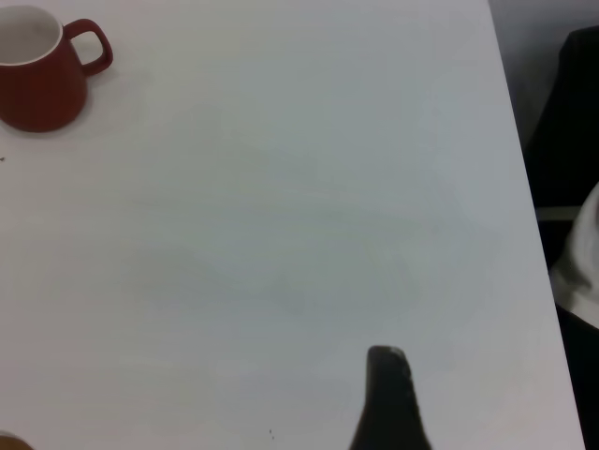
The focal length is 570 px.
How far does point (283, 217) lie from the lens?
0.538 meters

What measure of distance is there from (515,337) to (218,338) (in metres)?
0.256

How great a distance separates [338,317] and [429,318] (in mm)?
80

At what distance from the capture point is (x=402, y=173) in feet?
1.887

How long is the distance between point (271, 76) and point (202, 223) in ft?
0.656

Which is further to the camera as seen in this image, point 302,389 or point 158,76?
point 158,76

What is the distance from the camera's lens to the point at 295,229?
533 millimetres

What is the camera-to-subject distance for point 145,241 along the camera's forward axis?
514 mm

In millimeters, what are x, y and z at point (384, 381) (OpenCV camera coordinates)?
(17, 28, 107)

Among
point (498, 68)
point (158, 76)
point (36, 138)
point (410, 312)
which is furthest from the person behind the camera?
point (498, 68)

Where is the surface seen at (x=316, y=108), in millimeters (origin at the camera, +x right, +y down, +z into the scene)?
(24, -130, 609)

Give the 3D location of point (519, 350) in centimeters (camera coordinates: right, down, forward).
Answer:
(19.3, 10.3, 49.2)

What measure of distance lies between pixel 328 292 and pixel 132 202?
0.201 meters

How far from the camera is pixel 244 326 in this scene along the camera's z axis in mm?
481

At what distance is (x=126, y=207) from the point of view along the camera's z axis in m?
0.529

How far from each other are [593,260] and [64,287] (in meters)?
0.620

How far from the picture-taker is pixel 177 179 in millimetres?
549

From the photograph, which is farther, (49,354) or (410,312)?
(410,312)

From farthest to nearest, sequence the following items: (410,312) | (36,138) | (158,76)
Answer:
(158,76) > (36,138) > (410,312)

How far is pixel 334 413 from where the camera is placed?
1.484ft

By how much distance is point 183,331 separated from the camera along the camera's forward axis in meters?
0.475

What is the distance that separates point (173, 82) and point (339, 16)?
0.220 meters
